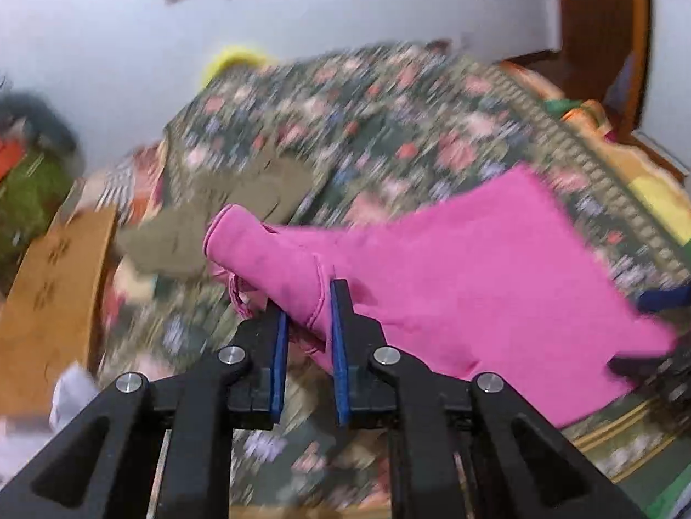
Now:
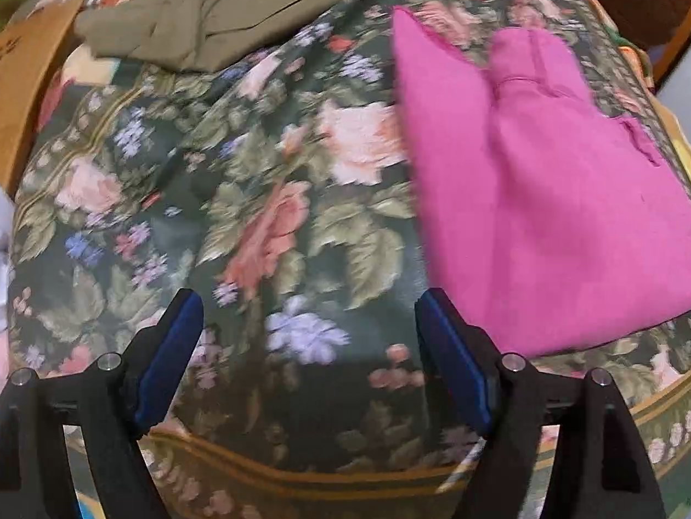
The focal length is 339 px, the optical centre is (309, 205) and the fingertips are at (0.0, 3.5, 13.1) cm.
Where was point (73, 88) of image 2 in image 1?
[126, 303]
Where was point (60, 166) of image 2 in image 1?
[128, 361]
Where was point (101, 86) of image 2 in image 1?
[147, 301]
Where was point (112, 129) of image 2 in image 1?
[160, 333]
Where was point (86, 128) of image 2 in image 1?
[142, 332]
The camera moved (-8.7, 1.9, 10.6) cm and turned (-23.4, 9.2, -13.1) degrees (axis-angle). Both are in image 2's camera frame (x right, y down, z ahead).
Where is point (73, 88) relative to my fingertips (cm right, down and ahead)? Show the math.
Match in image 1: (126, 303)
Lens distortion: too large to triangulate
Depth ≈ 23.0 cm
Right of the camera ≈ -20.7 cm
Down from the camera ≈ -10.3 cm
From the fingertips = (right, down, depth) - fingertips = (-20.7, -10.3, 23.0) - (0.0, 3.5, 13.1) = (-20.7, -13.8, 9.9) cm
Would the fingertips close on that exact spot? no
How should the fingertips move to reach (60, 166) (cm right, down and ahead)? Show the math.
Match in image 1: (128, 361)
Lens distortion: too large to triangulate
Depth ≈ 20.8 cm
Right of the camera ≈ -19.2 cm
Down from the camera ≈ -3.0 cm
From the fingertips = (right, down, depth) - fingertips = (-19.2, -3.0, 20.8) - (0.0, 3.5, 13.1) = (-19.2, -6.5, 7.7) cm
Would the fingertips close on that exact spot? no
